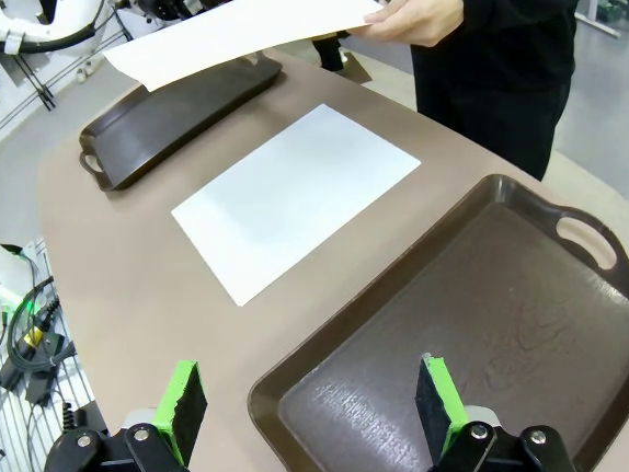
The 3D distance between the tan table seen at x=119, y=257 and the dark brown tray seen at x=504, y=325 comes to 20.3 inches.
The depth of the tan table seen at x=119, y=257 minus the depth of the dark brown tray seen at x=504, y=325 comes out to 7.0 inches.
The spot at pixel x=26, y=241 lies at a distance from the spot at pixel x=48, y=90 of about 92.2 inches.
Going straight from the spot at pixel x=249, y=332 to the spot at pixel x=563, y=402 covers 13.3 inches.
From the spot at pixel x=528, y=334 to the spot at pixel x=372, y=354 it is 6.3 inches.
The spot at pixel x=48, y=90 lies at roughly 136.6 inches from the camera.
The camera sees the spot at pixel x=563, y=402 at a depth of 11.7 inches.
The camera sees the spot at pixel x=528, y=334 at a depth of 13.6 inches.
